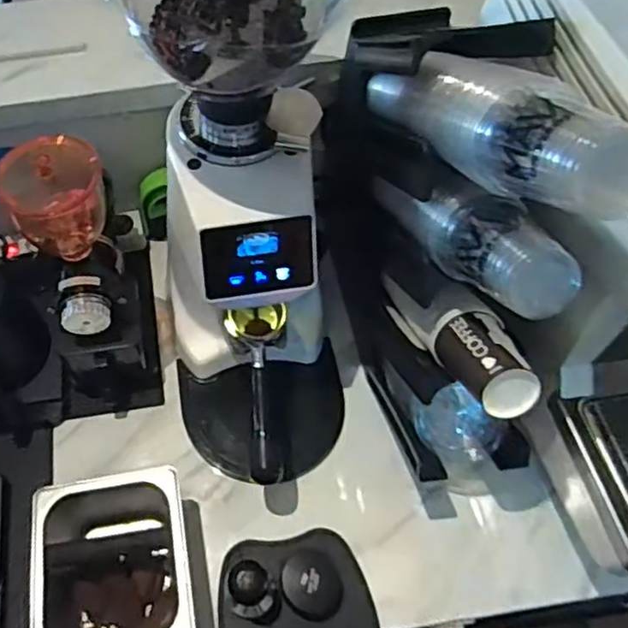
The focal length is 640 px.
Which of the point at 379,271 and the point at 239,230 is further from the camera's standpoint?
the point at 379,271

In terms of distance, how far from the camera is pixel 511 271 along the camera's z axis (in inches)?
20.54

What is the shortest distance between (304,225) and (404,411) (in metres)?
0.259

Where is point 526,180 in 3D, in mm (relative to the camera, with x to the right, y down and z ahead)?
(139, -91, 454)

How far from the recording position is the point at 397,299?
2.492 feet

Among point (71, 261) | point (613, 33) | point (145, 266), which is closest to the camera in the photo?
point (613, 33)

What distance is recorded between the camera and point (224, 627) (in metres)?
0.734

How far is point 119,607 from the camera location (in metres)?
0.708

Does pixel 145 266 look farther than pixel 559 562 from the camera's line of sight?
Yes

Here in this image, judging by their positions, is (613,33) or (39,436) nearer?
(613,33)

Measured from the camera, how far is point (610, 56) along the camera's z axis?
0.530 meters

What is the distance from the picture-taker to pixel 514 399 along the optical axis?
61.2 cm

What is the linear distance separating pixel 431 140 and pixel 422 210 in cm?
8.4

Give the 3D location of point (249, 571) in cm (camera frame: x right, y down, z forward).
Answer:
(-7.3, 26.9, 70.5)

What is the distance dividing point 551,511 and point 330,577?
282mm

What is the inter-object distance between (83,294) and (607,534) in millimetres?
571

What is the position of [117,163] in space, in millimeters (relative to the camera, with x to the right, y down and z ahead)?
(-282, -216, 874)

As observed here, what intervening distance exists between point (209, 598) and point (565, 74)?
64.2 cm

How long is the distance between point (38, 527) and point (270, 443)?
0.265 meters

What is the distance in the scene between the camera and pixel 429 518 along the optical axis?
82.7cm

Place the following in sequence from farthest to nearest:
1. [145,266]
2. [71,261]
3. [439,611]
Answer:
1. [145,266]
2. [439,611]
3. [71,261]

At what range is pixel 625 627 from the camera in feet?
4.679

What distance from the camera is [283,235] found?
0.627 m
